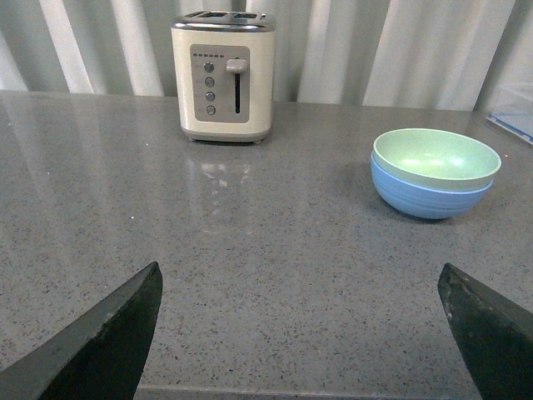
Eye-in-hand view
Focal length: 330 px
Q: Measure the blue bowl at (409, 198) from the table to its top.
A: roughly 5.1 centimetres
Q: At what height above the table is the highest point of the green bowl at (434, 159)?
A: roughly 7.1 centimetres
